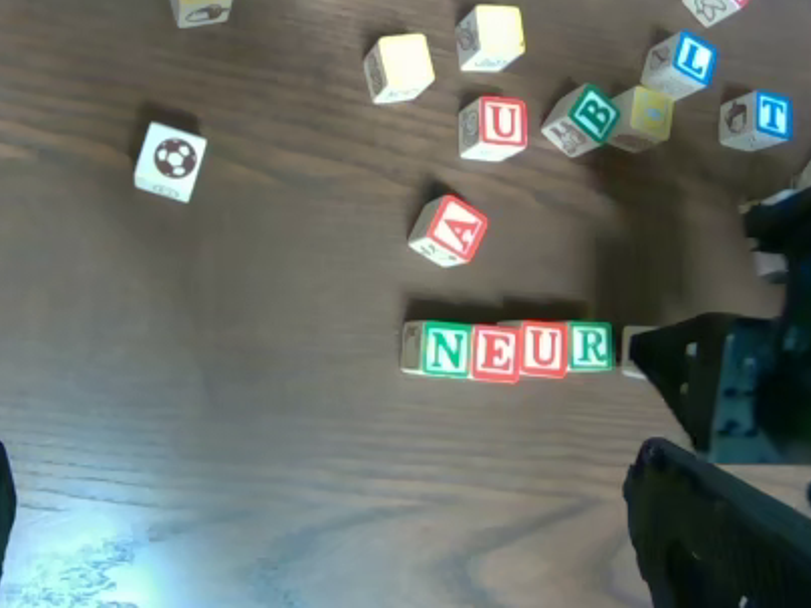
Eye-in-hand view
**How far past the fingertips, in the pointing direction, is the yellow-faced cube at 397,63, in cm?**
31.3 cm.

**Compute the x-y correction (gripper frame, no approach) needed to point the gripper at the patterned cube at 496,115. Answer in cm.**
10.8 cm to the right; 2.8 cm down.

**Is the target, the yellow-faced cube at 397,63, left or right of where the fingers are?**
Right.

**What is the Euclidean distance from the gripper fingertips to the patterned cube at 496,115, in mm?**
331 mm.

